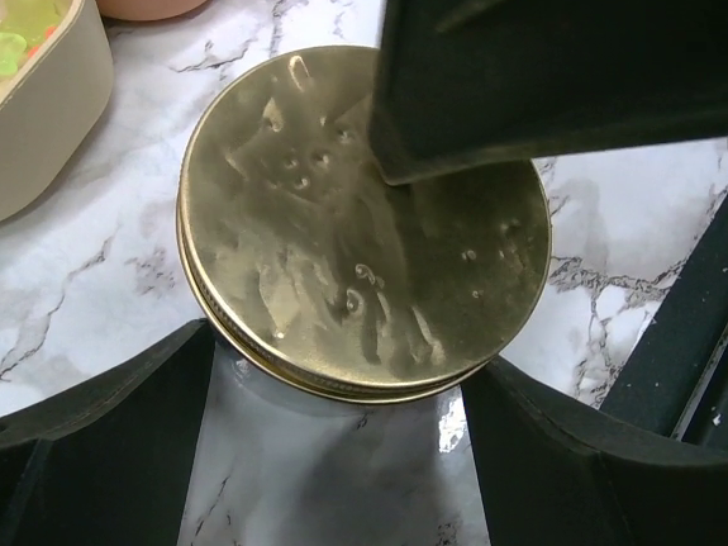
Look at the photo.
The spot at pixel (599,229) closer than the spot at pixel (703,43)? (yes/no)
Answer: no
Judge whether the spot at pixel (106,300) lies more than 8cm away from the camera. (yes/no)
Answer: yes
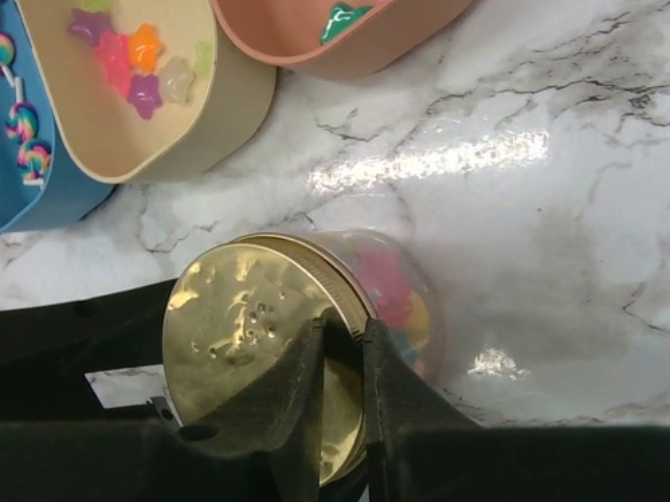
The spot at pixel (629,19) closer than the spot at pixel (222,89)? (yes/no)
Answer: yes
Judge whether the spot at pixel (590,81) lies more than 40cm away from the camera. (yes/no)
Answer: no
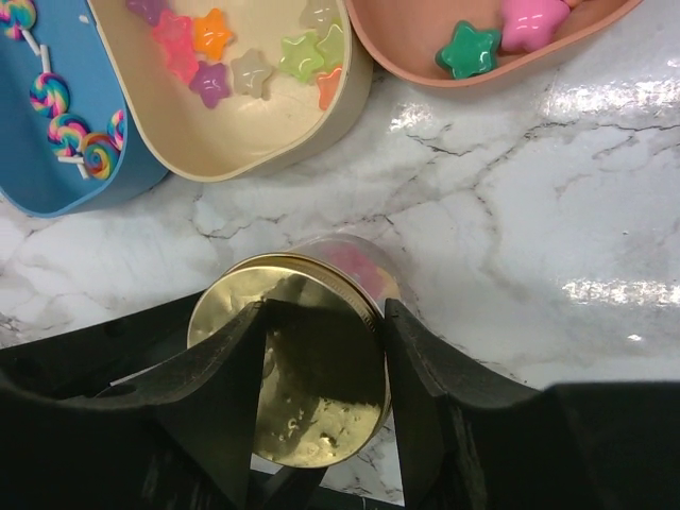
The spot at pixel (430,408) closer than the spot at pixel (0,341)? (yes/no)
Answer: yes
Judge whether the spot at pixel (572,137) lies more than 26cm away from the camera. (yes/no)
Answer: no
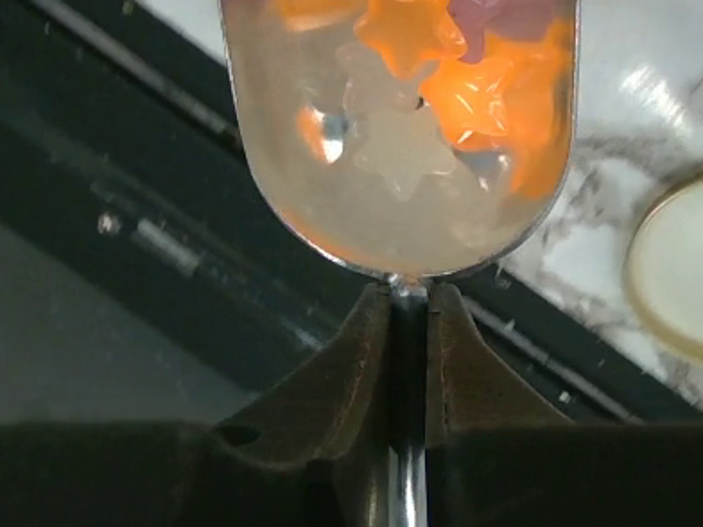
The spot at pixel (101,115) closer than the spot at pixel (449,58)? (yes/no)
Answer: no
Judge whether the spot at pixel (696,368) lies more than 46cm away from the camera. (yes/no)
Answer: no
